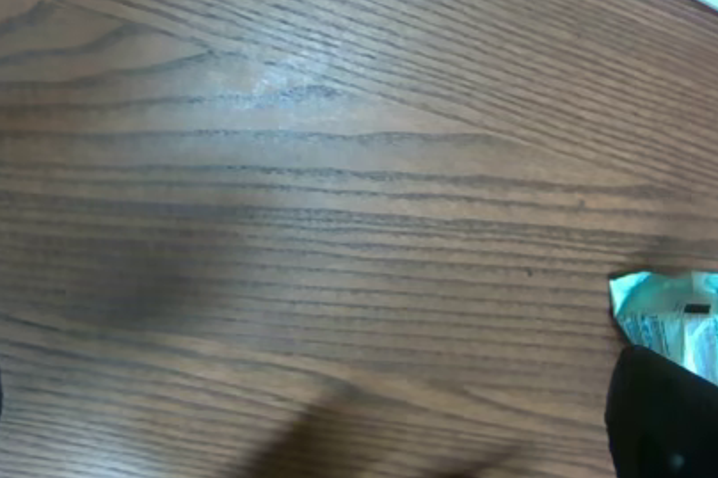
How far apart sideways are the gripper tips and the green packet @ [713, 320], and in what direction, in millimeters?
Maybe 183 mm to the right.

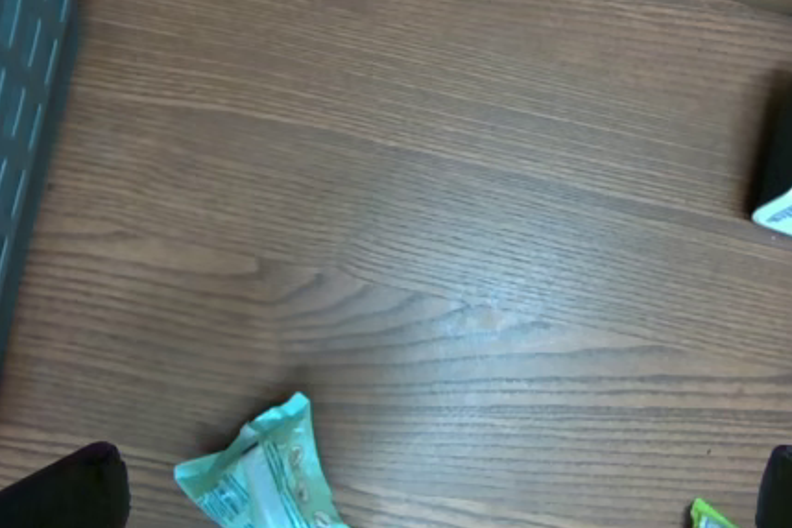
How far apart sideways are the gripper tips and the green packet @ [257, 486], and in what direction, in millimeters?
Maybe 92 mm to the left.

